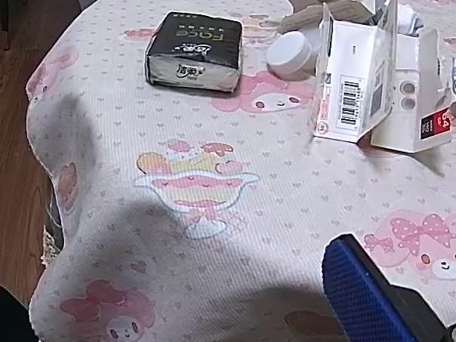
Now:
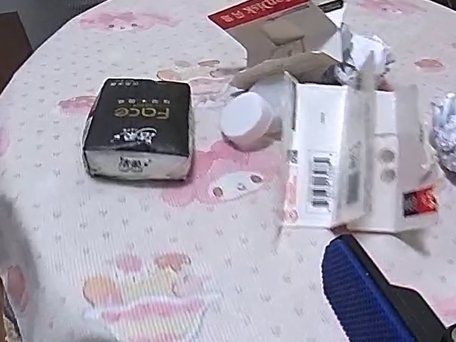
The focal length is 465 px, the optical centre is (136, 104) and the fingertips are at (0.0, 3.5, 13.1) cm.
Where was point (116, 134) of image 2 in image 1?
[176, 46]
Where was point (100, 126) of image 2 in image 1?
[162, 41]
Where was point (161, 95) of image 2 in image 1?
[216, 25]
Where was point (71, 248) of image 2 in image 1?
[129, 131]
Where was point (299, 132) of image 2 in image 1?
[333, 59]
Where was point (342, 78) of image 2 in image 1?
[373, 24]
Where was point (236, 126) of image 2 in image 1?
[279, 57]
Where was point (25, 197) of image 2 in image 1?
[90, 93]
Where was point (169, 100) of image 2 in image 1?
[223, 29]
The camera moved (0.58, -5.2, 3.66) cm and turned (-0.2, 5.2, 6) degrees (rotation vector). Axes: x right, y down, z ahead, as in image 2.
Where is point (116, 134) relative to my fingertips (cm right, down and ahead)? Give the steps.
In image 1: (176, 46)
Lens distortion: small
Without the rotation = (176, 46) rotated by (0.2, -5.2, -6) degrees = (127, 43)
Disparity in y = 43 − 134 = -91 px
Pixels from centre = 43 − 104 = -61 px
Depth = (focal length × move down − pixels from centre × move ahead) ÷ disparity = (465 × (-5.2) − (-61) × 3.66) ÷ (-91) = (-2418 − (-223.26)) ÷ (-91) = -2194.74 ÷ (-91) = 24.1 cm
Right of the camera = (x − centre x) × depth ÷ focal length = (116 − 136) × 24.1 ÷ 465 = -1.0 cm
Down from the camera = (y − centre y) × depth ÷ focal length = (134 − 104) × 24.1 ÷ 465 = 1.6 cm
From the fingertips = (right, down, depth) − fingertips = (-1.0, 1.6, 24.1) − (0.0, 3.5, 13.1) = (-1.0, -1.9, 11.0) cm
Between the fingers? no
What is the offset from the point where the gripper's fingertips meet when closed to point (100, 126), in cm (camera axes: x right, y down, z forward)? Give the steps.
In image 1: (162, 41)
Lens distortion: small
Without the rotation = (162, 41) rotated by (0.2, -5.2, -6) degrees = (113, 39)
Disparity in y = 39 − 126 = -87 px
Pixels from centre = 39 − 104 = -65 px
Depth = (focal length × move down − pixels from centre × move ahead) ÷ disparity = (465 × (-5.2) − (-65) × 3.66) ÷ (-87) = (-2418 − (-237.9)) ÷ (-87) = -2180.1 ÷ (-87) = 25.1 cm
Right of the camera = (x − centre x) × depth ÷ focal length = (100 − 136) × 25.1 ÷ 465 = -1.9 cm
Down from the camera = (y − centre y) × depth ÷ focal length = (126 − 104) × 25.1 ÷ 465 = 1.2 cm
From the fingertips = (right, down, depth) − fingertips = (-1.9, 1.2, 25.1) − (0.0, 3.5, 13.1) = (-1.9, -2.3, 12.0) cm
Between the fingers? no
